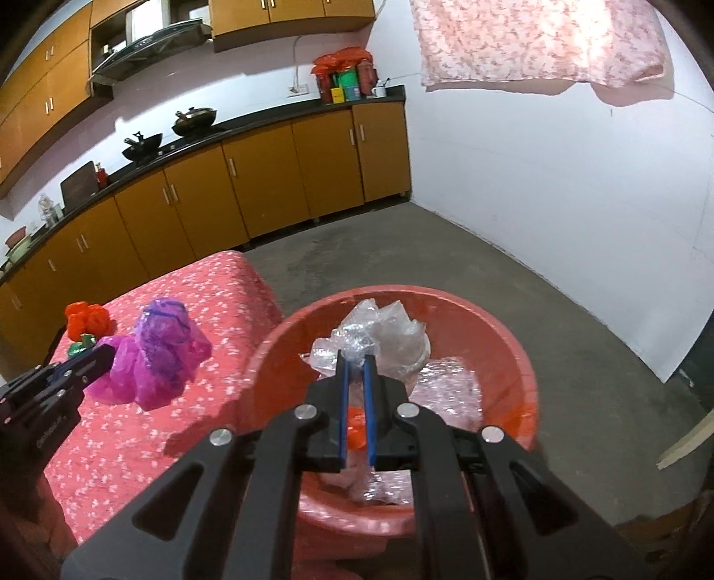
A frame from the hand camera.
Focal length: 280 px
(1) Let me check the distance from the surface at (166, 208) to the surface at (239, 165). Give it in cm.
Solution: 51.5
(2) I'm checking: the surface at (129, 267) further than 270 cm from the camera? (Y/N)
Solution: N
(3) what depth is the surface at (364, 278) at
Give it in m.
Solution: 1.247
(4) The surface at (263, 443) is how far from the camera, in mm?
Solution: 61
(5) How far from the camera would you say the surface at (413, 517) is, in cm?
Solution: 13.1
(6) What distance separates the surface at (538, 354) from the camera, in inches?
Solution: 29.8
